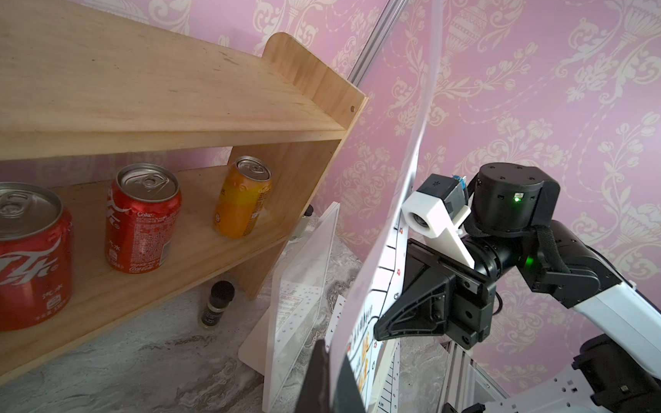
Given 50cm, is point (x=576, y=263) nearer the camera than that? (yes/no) Yes.
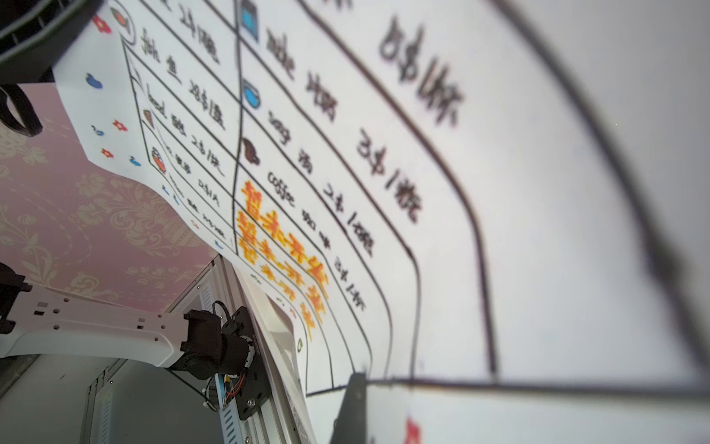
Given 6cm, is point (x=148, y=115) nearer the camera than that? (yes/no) No.
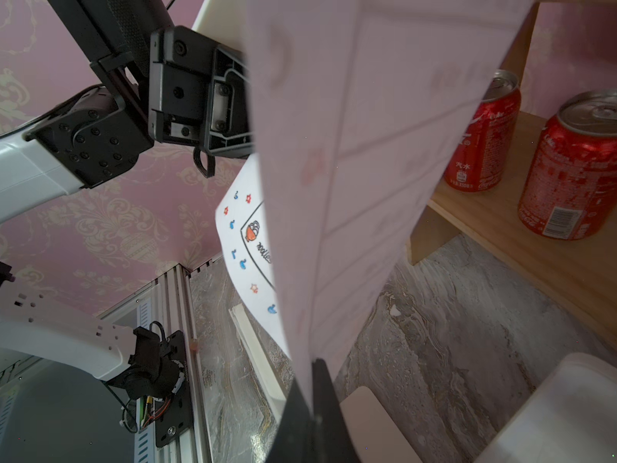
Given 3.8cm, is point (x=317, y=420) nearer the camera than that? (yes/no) No.
